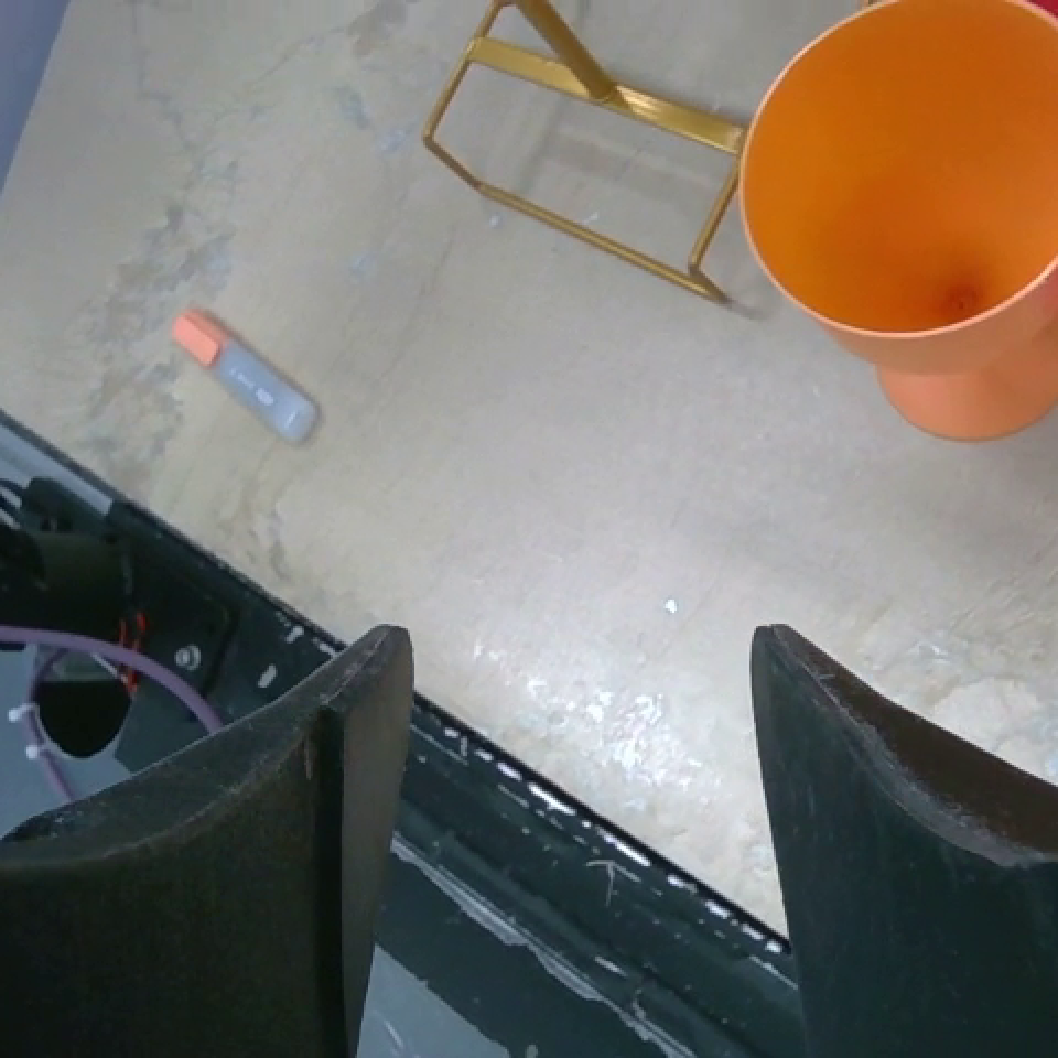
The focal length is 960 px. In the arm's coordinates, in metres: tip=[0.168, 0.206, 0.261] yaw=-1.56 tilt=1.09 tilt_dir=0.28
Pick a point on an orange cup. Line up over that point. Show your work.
Orange cup: at (926, 148)
Going straight down, the gripper lands at: (887, 657)
Error right in the image ~ 0.040 m
Error up in the image ~ 0.140 m
Image right, in the arm's axes = (cos(yaw), sin(yaw)) = (cos(-1.56), sin(-1.56)) = (0.011, -1.000)
Image up, in the arm's axes = (-sin(yaw), cos(yaw)) = (1.000, 0.011)
Move = error right * image right + error up * image up = 0.040 * (0.011, -1.000) + 0.140 * (1.000, 0.011) = (0.140, -0.038) m
Goal = tip + move = (0.168, 0.206) + (0.140, -0.038) = (0.308, 0.168) m
Distance to move = sqrt(0.140**2 + (-0.038)**2) = 0.145 m
Lined up already (within 0.02 m)? 0.145 >= 0.02, so no
